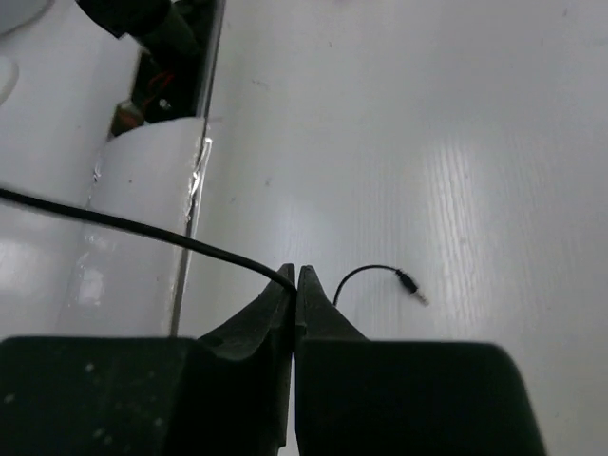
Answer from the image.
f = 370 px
the depth at the surface at (43, 172)? -> 19.4 inches
How far is the surface at (277, 440) from where the picture was taken? -> 3.0 inches
In three-dimensional space, how far apart are the surface at (393, 286) and the surface at (126, 311)? -> 10.2 inches
Estimate depth: the surface at (145, 194). -> 16.2 inches
how far past the surface at (393, 286) is the surface at (126, 311), depth-wise -> 2.8 inches
